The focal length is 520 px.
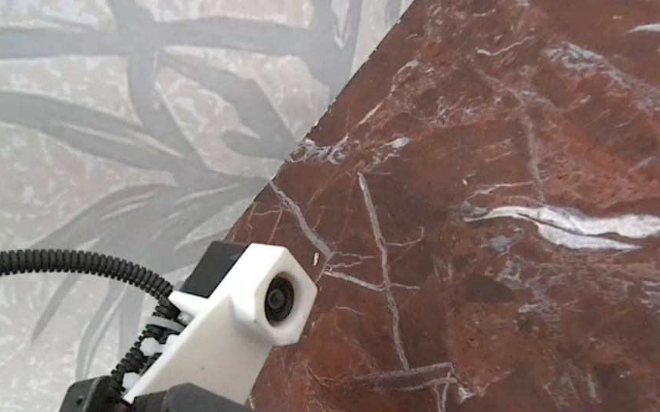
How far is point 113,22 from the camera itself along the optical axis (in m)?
0.391

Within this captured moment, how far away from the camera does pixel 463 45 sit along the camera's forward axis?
37.2 centimetres

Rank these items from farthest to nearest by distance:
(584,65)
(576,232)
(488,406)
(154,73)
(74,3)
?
(154,73) → (74,3) → (584,65) → (576,232) → (488,406)

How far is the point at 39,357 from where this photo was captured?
45.9 centimetres

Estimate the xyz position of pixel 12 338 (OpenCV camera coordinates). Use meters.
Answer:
(-0.282, 0.110, 0.440)

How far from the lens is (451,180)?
0.319 m

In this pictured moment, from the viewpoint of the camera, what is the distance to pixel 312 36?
1.538ft

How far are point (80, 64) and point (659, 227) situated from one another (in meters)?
0.375

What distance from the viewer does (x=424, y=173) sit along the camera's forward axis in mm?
334

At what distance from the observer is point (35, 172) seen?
40.1cm

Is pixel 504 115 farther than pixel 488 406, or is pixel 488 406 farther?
pixel 504 115

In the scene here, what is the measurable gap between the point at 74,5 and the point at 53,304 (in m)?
0.231

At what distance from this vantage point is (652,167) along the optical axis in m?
0.253

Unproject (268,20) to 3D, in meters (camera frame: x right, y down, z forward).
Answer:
(-0.051, -0.135, 0.445)

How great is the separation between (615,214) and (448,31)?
18.5cm

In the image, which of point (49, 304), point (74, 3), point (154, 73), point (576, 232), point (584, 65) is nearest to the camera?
point (576, 232)

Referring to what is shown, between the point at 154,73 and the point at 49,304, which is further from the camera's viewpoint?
the point at 49,304

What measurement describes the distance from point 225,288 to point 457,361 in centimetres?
12.8

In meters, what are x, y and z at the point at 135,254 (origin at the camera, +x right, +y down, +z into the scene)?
(-0.177, 0.043, 0.466)

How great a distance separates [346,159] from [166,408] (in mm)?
260

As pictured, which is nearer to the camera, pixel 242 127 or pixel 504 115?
pixel 504 115

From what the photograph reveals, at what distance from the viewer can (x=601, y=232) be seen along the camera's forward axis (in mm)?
251

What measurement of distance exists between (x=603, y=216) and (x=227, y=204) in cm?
32.8
